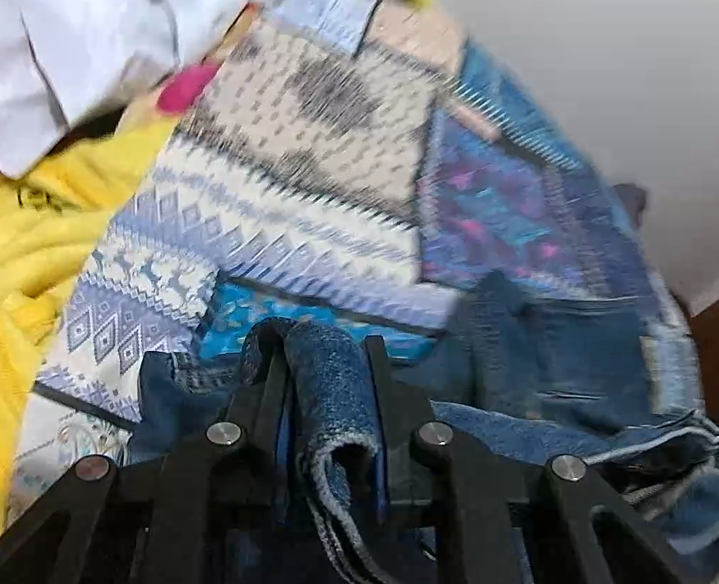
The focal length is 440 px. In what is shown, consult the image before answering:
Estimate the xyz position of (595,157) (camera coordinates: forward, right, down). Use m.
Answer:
(1.421, 0.905, -0.480)

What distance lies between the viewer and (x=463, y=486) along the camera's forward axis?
0.220ft

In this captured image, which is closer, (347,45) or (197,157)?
(197,157)

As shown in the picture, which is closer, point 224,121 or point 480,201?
point 224,121

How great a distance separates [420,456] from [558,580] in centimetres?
3.5

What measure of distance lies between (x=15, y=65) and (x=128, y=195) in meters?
0.18

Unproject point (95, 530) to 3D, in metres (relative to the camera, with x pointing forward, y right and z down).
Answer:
(0.051, -0.040, 0.039)

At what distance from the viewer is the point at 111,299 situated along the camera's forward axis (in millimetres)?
227

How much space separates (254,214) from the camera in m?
0.32

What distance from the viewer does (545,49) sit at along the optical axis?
1.14 metres

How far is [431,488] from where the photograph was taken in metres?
0.07

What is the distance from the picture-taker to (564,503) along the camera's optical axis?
6.2 cm

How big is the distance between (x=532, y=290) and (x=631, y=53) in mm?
1291

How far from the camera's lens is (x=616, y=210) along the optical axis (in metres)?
0.59

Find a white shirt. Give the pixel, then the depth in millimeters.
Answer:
(82, 54), 299 millimeters

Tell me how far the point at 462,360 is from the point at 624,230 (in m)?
0.46

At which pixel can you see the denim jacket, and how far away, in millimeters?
(562, 351), 307 millimeters

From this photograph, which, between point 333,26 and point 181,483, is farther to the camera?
point 333,26

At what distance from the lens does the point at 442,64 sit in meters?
0.51
